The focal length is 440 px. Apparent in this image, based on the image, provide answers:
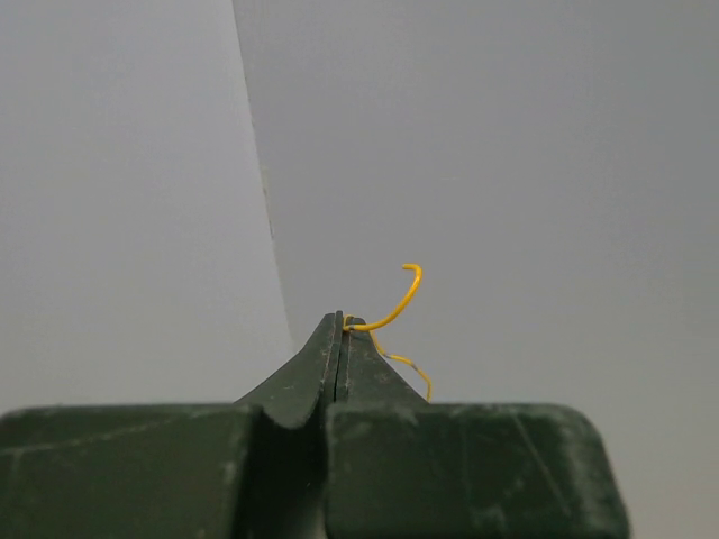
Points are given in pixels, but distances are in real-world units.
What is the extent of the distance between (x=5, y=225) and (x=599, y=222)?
0.51 m

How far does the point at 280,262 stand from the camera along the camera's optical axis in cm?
51.2

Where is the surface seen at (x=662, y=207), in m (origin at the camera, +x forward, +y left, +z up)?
(0.374, -0.258, 0.059)

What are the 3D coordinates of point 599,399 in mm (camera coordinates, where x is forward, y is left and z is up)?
(473, -257, -134)

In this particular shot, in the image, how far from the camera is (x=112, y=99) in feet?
1.18

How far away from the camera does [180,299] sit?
0.41 metres

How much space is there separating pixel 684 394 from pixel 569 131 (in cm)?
29.7

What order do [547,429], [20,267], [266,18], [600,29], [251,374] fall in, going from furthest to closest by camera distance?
[251,374] > [266,18] > [20,267] > [600,29] > [547,429]

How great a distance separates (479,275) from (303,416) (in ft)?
1.33

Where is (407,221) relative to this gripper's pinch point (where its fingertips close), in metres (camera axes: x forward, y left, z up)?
(0.299, -0.051, 0.071)

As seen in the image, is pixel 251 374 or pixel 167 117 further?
pixel 251 374

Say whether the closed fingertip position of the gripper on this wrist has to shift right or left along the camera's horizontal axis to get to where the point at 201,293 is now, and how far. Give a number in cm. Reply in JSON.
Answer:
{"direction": "left", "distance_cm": 15.1}

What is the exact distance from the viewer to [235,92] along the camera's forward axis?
43.1cm

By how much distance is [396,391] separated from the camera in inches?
3.28

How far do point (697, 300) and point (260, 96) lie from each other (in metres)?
0.46

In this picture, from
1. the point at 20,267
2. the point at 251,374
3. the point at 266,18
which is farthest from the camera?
the point at 251,374

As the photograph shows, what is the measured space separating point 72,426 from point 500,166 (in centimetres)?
41.0

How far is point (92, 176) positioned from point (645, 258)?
1.617 feet

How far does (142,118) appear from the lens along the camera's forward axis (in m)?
0.37

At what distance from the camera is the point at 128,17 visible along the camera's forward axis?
1.165 ft

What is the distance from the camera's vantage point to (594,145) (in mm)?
369

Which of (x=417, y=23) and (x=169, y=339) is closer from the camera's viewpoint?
(x=417, y=23)

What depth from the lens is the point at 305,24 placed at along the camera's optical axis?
0.40 m

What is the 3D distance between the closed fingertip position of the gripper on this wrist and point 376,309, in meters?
0.35

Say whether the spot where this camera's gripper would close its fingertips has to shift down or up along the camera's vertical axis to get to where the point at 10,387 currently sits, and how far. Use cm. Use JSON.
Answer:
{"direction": "down", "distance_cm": 7.7}

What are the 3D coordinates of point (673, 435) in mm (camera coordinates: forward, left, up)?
(466, -333, -171)
